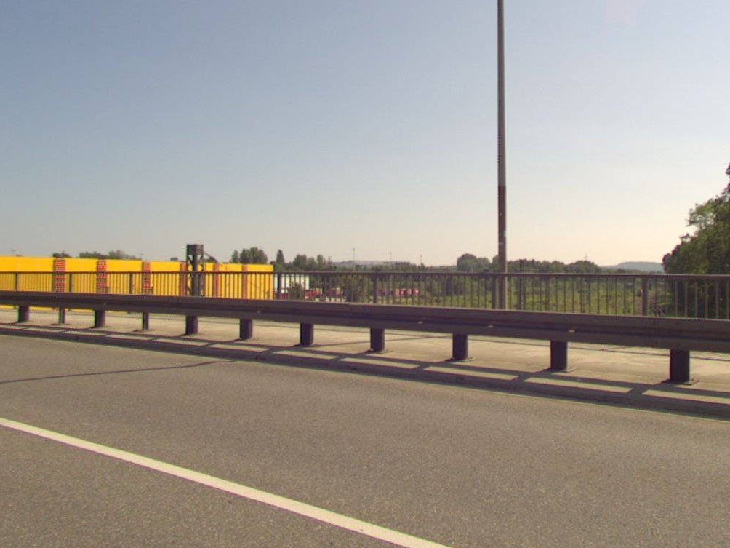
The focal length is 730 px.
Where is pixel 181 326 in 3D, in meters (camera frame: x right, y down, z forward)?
(-3.59, 0.99, 14.63)

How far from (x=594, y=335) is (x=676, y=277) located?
9.80 feet

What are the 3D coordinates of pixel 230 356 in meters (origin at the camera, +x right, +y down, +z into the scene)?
(-1.88, 1.13, 10.39)

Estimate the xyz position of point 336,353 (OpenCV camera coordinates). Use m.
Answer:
(-0.37, 1.04, 9.98)

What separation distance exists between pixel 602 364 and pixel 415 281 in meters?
4.74

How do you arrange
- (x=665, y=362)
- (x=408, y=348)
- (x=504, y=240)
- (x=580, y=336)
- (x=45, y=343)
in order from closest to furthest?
(x=580, y=336)
(x=665, y=362)
(x=408, y=348)
(x=504, y=240)
(x=45, y=343)

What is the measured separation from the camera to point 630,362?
28.2ft

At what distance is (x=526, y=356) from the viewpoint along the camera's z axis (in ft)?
30.0

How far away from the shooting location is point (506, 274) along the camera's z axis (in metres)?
11.6

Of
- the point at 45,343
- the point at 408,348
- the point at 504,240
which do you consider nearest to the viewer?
the point at 408,348

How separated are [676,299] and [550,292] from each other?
1908mm

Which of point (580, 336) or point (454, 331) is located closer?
point (580, 336)

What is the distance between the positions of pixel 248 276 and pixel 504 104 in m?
6.48

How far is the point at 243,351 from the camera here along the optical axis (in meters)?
10.5

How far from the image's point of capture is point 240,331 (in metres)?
13.4

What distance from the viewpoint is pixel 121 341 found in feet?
40.8

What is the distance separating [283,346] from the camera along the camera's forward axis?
10884 millimetres

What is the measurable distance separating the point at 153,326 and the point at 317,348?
5017mm

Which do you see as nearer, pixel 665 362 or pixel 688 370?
pixel 688 370

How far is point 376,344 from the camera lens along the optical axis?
9602mm

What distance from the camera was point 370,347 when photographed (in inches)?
412

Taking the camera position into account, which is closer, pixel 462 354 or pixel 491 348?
pixel 462 354

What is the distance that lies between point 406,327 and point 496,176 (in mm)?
3984
